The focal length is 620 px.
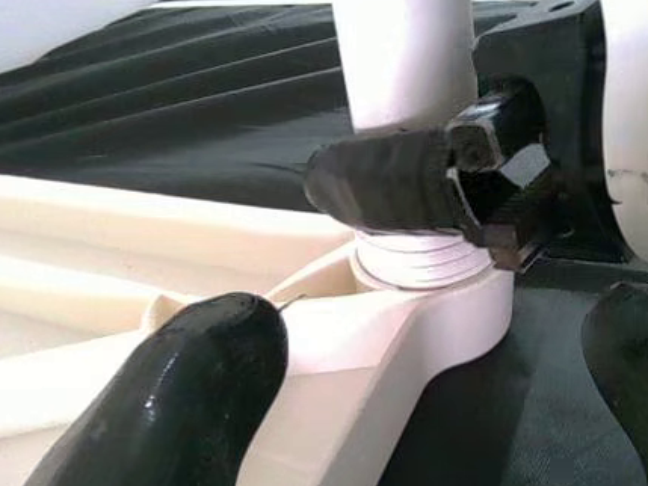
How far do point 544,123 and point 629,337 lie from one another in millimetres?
52

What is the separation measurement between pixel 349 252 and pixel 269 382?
142 mm

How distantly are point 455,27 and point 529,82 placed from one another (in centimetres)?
5.2

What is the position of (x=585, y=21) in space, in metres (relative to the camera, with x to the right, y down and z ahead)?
(0.046, -0.039, 0.108)

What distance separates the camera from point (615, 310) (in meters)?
0.089

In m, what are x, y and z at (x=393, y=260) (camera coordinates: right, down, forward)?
(0.023, 0.006, 0.203)

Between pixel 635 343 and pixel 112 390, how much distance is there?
0.068 m

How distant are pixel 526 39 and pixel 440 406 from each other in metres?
0.134

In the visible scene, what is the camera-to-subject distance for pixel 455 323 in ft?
0.691

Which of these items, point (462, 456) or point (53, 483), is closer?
point (53, 483)

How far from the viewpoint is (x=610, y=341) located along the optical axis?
0.088 m

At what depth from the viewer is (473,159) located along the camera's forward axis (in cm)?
12.0

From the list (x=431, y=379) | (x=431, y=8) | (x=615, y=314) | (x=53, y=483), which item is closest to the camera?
(x=53, y=483)

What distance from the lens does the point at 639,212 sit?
0.110 metres

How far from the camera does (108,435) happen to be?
0.065 m

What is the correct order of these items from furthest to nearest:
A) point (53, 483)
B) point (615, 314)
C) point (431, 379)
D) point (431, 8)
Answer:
1. point (431, 379)
2. point (431, 8)
3. point (615, 314)
4. point (53, 483)

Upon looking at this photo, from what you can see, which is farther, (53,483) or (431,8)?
(431,8)

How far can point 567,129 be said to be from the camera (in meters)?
0.114

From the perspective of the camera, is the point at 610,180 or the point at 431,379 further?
the point at 431,379

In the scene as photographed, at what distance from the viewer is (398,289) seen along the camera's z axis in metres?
0.209

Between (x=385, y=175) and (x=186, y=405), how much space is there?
0.095 m

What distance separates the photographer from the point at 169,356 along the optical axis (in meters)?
0.076

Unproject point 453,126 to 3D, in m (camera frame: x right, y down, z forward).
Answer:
(0.026, -0.023, 0.122)
